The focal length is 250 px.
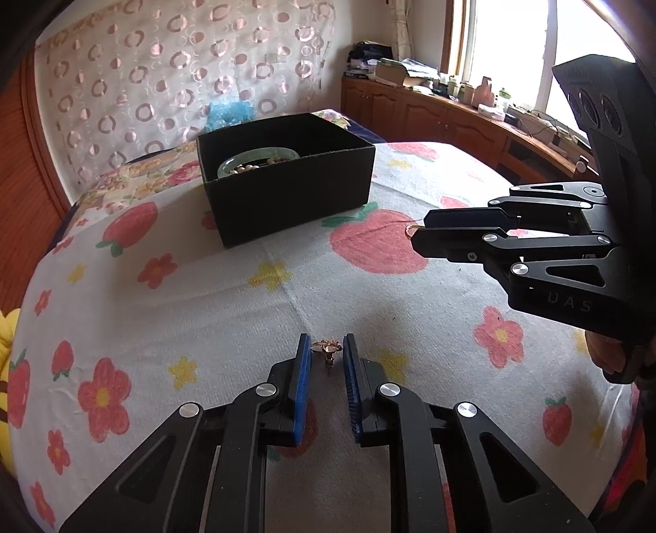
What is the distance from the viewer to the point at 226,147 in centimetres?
21.9

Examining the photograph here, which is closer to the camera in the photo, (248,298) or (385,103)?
(248,298)

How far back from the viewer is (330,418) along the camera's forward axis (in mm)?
107

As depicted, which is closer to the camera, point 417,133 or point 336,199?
point 336,199

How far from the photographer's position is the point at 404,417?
65 mm

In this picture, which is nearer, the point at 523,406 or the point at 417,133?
the point at 523,406

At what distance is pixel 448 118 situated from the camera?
1094 mm

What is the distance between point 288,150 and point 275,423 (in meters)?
0.213

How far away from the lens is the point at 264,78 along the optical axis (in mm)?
1442

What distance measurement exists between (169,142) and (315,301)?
206.3cm

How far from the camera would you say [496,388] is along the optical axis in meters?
0.113

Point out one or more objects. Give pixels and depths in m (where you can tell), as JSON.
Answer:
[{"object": "small gold earring", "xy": [326, 348], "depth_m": 0.126}, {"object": "cloth", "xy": [164, 307], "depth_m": 0.142}, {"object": "black box", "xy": [295, 197], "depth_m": 0.173}, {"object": "green bangle", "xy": [256, 158]}]

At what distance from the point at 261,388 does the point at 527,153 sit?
4.442ft

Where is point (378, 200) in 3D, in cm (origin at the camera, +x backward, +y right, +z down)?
(-22.3, 4.7, -7.2)

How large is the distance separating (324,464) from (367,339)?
0.071m

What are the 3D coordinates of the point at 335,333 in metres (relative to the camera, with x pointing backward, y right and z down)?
(-0.137, 0.005, 0.030)

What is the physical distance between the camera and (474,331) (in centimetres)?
13.8

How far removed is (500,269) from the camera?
94 mm
